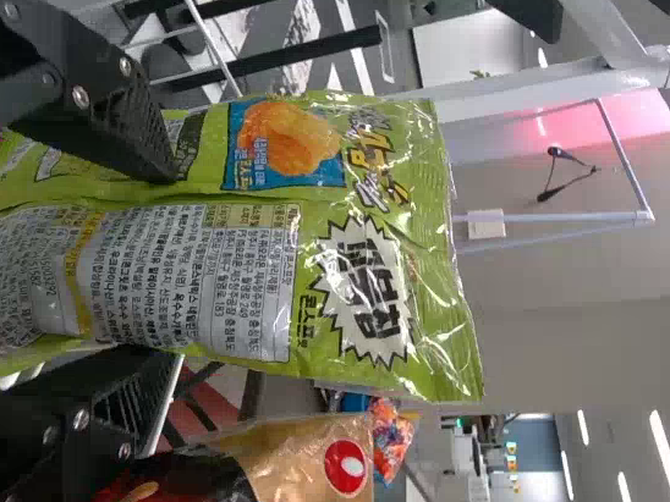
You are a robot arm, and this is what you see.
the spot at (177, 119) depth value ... 213 mm.
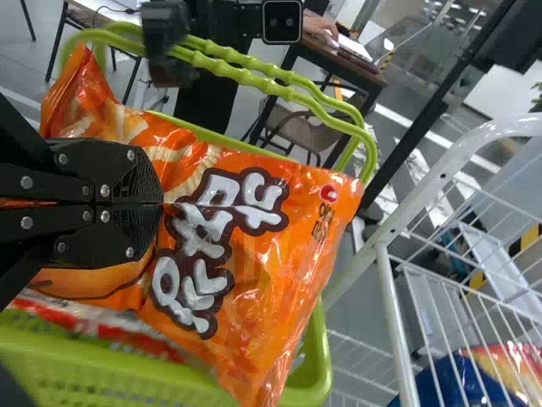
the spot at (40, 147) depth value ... 105 mm.
